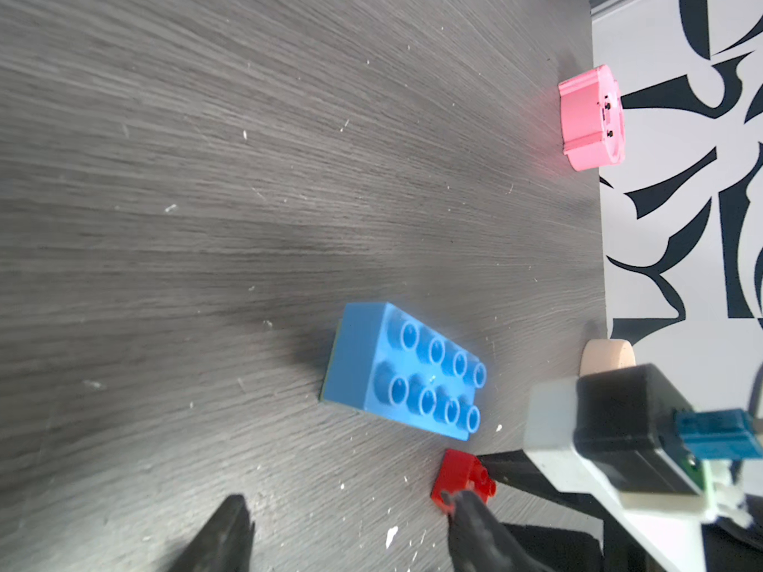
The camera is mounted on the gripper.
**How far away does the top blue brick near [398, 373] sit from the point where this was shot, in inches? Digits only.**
4.6

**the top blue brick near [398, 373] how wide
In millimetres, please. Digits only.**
31

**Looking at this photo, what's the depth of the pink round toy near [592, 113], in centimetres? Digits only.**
42.0

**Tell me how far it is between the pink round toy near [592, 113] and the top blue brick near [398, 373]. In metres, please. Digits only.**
0.457

